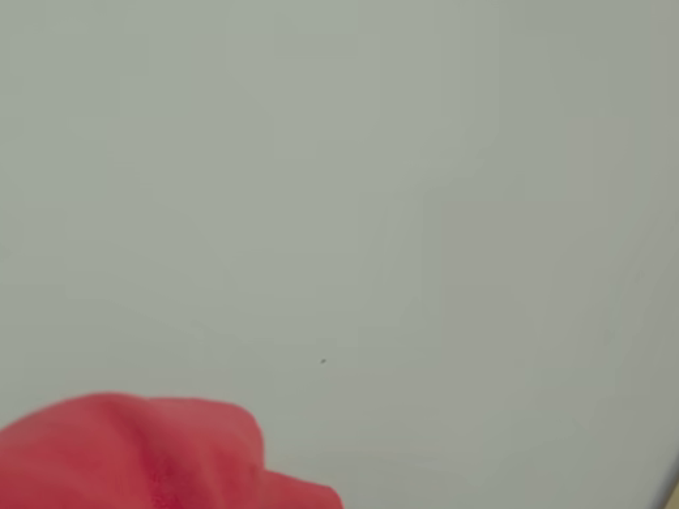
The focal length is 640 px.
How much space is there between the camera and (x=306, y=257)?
25.84 inches

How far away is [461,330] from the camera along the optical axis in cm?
80.2

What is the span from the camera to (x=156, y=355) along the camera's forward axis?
581 millimetres

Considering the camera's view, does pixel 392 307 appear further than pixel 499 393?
No

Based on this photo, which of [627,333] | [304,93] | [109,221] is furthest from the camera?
[627,333]

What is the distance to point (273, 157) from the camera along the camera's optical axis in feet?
2.013

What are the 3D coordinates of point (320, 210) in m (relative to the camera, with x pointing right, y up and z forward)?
(-0.021, 0.042, 0.654)

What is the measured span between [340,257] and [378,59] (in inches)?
7.28

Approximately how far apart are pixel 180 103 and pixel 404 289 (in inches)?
12.61

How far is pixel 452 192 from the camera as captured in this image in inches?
29.33

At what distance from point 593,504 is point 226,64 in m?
0.913

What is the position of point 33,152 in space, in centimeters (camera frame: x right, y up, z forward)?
(-24.1, 8.6, 48.8)

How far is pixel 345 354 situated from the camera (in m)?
0.710

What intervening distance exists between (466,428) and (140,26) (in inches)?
24.14

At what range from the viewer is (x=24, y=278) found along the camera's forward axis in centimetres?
49.8

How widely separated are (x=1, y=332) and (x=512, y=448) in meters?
0.701

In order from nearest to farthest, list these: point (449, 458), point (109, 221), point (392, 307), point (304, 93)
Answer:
1. point (109, 221)
2. point (304, 93)
3. point (392, 307)
4. point (449, 458)

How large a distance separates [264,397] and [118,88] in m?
0.333

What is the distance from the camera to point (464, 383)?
825 mm

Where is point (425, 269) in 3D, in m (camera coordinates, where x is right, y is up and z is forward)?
(0.090, -0.019, 0.747)

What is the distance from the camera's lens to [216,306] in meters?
0.608

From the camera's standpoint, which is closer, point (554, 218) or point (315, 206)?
point (315, 206)
